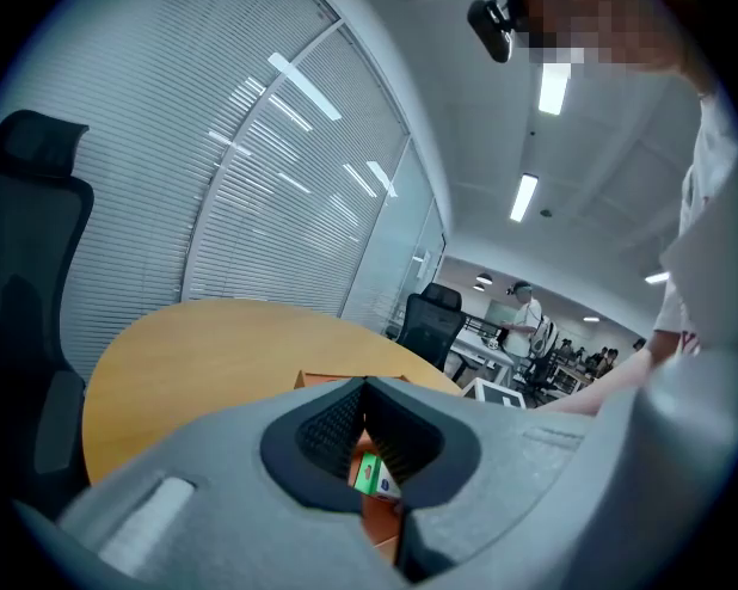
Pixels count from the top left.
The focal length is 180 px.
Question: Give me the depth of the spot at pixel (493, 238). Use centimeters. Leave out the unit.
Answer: 374.1

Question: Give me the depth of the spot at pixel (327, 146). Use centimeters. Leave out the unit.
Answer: 81.7

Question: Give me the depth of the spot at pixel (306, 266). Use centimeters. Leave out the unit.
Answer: 104.7

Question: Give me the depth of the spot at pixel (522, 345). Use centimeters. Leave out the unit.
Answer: 165.6

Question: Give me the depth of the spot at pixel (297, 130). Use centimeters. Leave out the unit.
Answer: 64.9

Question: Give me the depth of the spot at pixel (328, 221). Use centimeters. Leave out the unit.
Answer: 105.5

